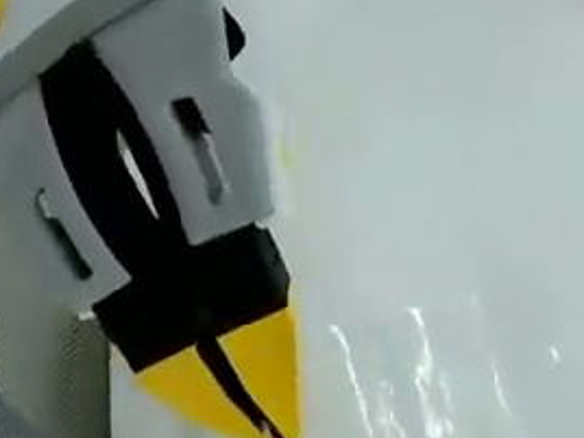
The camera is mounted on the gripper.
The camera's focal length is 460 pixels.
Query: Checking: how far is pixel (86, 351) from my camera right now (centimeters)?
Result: 22.8
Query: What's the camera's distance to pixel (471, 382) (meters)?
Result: 0.220
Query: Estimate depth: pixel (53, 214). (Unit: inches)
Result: 3.9
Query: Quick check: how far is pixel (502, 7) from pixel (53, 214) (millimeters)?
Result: 665
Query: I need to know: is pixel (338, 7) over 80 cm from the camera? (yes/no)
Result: no
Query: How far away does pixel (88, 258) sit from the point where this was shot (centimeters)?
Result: 10.1
